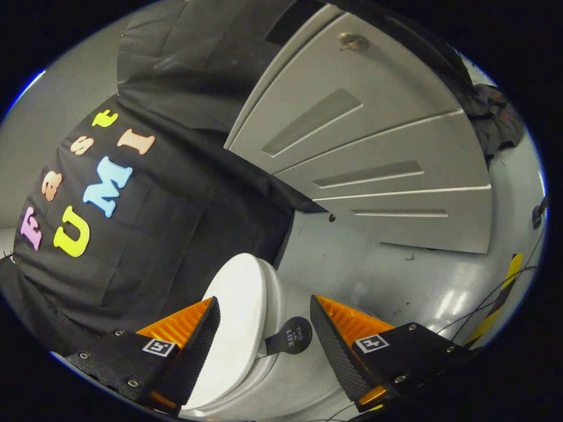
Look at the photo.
Depth comparison between pixel (117, 225) and the floor located at (403, 281): which is farther?

pixel (117, 225)

Depth comparison between pixel (198, 251) and pixel (341, 237): which is farther?

pixel (198, 251)

Depth comparison between pixel (178, 191) and pixel (390, 283): which is farther?

pixel (178, 191)

Find the distance between pixel (221, 160) and the camera. [mm]

1048

